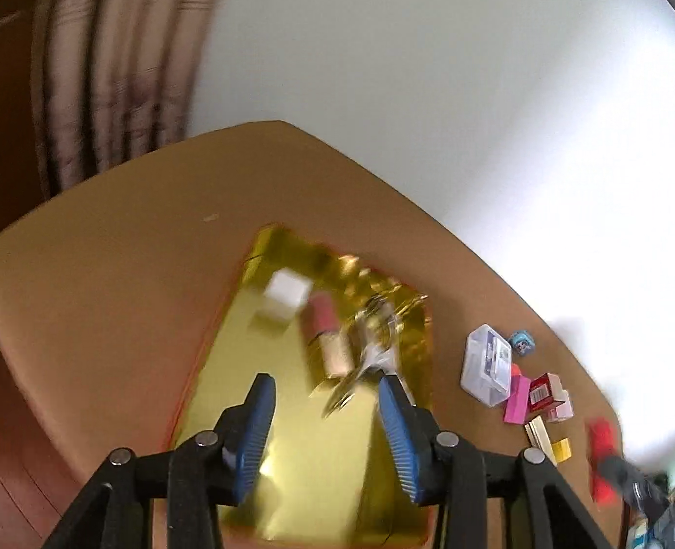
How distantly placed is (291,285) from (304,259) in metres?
0.06

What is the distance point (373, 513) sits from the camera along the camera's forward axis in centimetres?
19.2

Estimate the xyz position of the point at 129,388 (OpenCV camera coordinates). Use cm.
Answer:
(-16.0, 8.5, 17.7)

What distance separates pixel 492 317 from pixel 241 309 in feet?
1.26

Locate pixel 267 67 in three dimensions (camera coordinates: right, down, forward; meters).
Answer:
(-0.150, -0.468, 0.545)

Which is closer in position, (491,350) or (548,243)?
(491,350)

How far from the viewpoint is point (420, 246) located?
0.47 m

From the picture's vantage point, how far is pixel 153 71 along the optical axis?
1.666ft

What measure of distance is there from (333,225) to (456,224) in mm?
301

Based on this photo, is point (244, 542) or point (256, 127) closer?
point (244, 542)

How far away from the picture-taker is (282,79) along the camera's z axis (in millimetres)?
550

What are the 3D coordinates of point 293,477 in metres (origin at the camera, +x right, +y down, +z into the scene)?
(-0.033, 0.156, 0.191)

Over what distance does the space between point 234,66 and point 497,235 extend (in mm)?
708

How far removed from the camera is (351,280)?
0.31m

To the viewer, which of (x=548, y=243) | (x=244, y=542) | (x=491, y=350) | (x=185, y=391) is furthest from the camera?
(x=548, y=243)

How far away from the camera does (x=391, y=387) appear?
0.10 metres

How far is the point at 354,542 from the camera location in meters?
0.17

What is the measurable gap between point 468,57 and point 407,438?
566mm

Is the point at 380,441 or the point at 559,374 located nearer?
the point at 380,441

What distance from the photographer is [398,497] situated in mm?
208

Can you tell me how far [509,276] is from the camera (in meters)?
0.55

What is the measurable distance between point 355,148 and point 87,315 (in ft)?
1.78

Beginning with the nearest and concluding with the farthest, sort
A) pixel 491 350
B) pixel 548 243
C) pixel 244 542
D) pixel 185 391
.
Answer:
pixel 244 542, pixel 185 391, pixel 491 350, pixel 548 243
